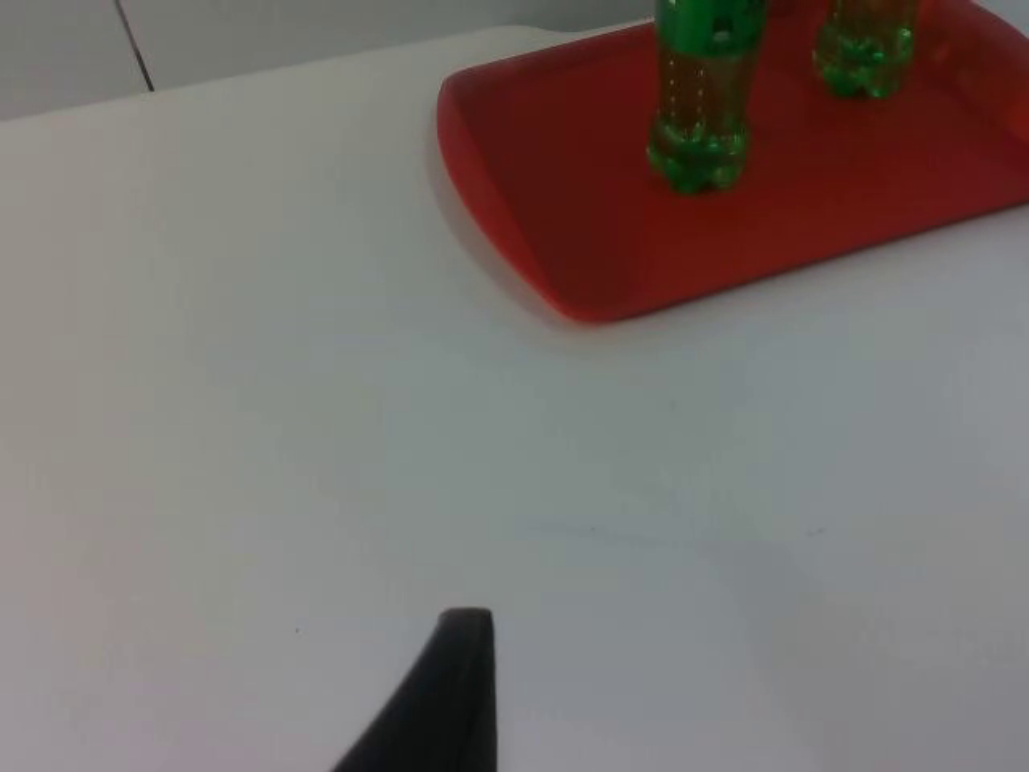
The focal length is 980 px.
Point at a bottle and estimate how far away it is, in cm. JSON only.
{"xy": [709, 39], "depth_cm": 51.9}
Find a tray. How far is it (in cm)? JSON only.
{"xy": [544, 127], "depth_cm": 65.2}
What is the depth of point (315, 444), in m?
0.499
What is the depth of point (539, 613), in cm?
43.5
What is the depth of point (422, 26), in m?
0.720
